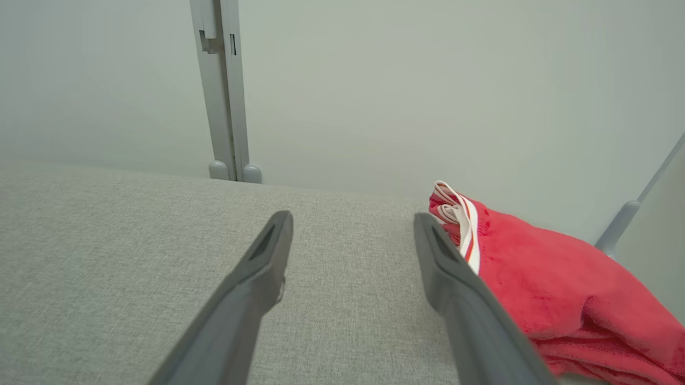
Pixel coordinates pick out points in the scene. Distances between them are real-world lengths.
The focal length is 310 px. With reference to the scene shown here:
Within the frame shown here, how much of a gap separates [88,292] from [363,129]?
1.710 ft

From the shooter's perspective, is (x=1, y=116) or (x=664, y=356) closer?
(x=664, y=356)

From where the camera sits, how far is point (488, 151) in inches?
26.12

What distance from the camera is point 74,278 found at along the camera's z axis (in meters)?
0.228

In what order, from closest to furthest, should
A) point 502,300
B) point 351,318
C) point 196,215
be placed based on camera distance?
1. point 502,300
2. point 351,318
3. point 196,215

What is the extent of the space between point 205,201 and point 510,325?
0.334 meters

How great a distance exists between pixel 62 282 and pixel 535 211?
0.871 meters

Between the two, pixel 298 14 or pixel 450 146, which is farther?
pixel 450 146

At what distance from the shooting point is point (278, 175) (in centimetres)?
70.0

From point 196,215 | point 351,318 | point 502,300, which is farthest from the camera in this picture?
point 196,215

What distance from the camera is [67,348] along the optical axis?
0.185 meters

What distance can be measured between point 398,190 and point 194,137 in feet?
1.519

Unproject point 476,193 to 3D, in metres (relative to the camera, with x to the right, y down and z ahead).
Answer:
(0.314, 0.002, 0.718)

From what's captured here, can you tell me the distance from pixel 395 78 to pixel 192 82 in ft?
1.280

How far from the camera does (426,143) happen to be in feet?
2.144

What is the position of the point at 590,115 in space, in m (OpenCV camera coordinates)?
(0.512, -0.159, 0.619)

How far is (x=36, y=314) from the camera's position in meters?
0.201

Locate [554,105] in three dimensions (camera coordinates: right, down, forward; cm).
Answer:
(42.7, -17.6, 60.9)

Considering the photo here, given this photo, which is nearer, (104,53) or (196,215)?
(196,215)

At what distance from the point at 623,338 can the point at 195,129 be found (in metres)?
0.700

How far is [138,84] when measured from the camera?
0.586 meters

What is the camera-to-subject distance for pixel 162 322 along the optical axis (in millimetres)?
208

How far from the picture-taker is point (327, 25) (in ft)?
1.756
